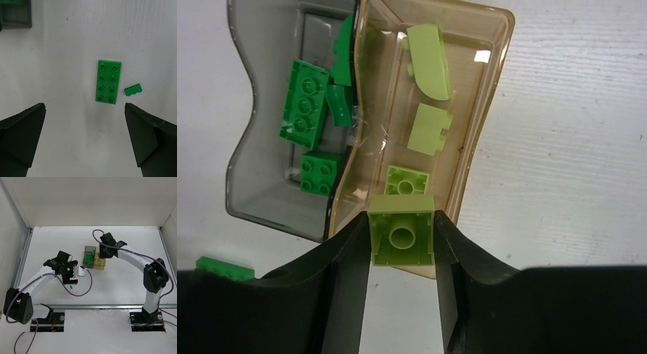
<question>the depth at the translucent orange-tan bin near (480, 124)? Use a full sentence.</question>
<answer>The translucent orange-tan bin near (480, 124) has a depth from the camera of 0.218 m.</answer>
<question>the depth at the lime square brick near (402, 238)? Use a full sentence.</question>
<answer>The lime square brick near (402, 238) has a depth from the camera of 0.144 m.</answer>
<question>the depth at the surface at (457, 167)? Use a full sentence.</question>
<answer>The surface at (457, 167) has a depth from the camera of 0.230 m.</answer>
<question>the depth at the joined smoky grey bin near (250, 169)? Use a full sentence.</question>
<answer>The joined smoky grey bin near (250, 169) has a depth from the camera of 0.216 m.</answer>
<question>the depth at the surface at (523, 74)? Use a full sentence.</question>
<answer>The surface at (523, 74) has a depth from the camera of 0.204 m.</answer>
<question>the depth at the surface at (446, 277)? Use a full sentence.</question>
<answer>The surface at (446, 277) has a depth from the camera of 0.092 m.</answer>
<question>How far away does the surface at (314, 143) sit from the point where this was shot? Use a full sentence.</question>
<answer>Seen from the camera, the surface at (314, 143) lies at a depth of 0.235 m.</answer>
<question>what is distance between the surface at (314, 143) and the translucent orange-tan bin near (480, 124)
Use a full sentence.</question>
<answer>From the surface at (314, 143) to the translucent orange-tan bin near (480, 124) it is 0.132 m.</answer>
